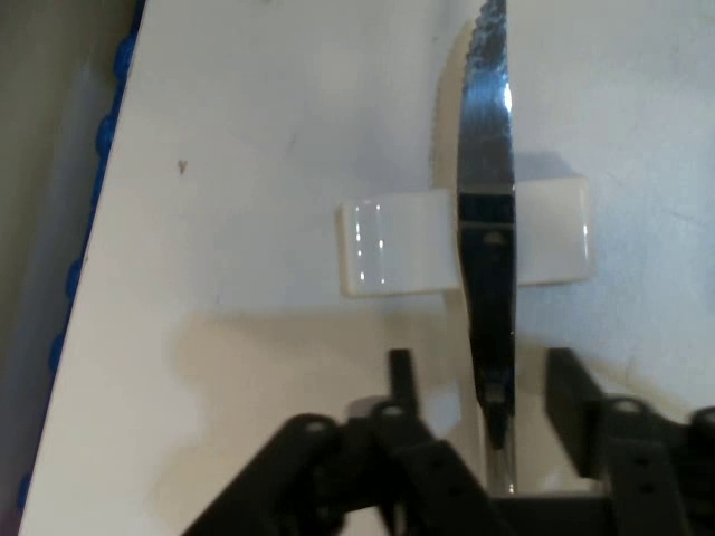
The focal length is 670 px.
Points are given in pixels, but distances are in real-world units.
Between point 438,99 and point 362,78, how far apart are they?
1.05 inches

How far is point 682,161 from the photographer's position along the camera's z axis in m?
0.211

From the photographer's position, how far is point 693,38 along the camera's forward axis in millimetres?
212

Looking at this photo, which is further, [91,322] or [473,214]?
[91,322]

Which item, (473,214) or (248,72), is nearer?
(473,214)

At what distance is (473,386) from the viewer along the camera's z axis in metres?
0.217

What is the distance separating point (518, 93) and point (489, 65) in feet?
0.083

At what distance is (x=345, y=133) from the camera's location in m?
0.227

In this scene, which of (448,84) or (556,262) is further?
(448,84)

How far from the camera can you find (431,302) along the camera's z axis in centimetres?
22.1

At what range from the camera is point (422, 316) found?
220 millimetres

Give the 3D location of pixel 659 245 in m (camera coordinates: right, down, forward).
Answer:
(0.093, -0.007, 0.210)

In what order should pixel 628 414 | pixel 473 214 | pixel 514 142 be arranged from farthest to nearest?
1. pixel 514 142
2. pixel 473 214
3. pixel 628 414

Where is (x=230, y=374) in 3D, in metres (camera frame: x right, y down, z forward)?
(-0.043, 0.037, 0.230)

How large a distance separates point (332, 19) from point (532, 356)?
0.130 meters

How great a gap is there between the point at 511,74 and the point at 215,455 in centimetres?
16.0

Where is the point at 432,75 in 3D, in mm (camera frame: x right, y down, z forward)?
(25, -63, 224)

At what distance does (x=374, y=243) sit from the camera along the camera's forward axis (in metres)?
0.215

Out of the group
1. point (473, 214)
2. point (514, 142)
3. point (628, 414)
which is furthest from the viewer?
point (514, 142)

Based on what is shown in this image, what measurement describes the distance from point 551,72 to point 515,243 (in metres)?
0.061

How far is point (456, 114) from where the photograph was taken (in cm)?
22.2

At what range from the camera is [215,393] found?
23.0 cm

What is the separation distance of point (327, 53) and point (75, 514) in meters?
0.181
